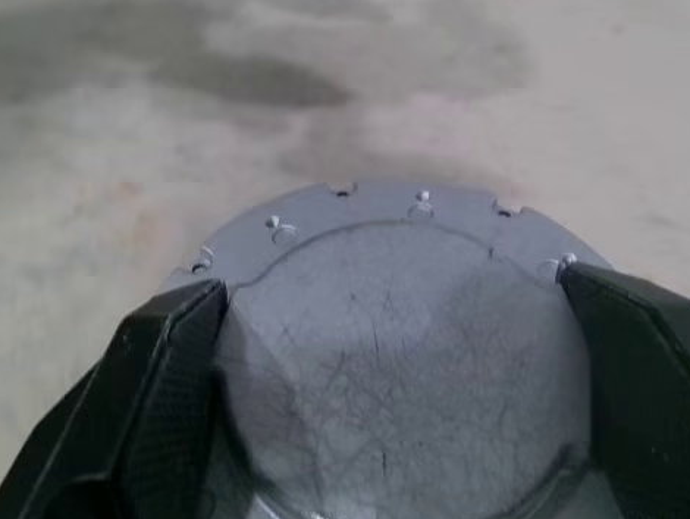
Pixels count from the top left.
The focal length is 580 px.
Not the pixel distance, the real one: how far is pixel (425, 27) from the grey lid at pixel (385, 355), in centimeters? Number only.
16.6
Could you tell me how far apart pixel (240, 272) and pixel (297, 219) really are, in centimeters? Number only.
1.6
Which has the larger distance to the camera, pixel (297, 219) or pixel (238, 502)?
pixel (297, 219)
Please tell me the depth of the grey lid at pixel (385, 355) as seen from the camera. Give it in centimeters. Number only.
9.4
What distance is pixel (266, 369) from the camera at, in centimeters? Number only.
9.3
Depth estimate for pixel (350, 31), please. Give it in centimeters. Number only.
21.9
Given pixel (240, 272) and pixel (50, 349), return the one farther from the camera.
pixel (50, 349)
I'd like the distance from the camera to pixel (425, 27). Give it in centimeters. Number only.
22.1
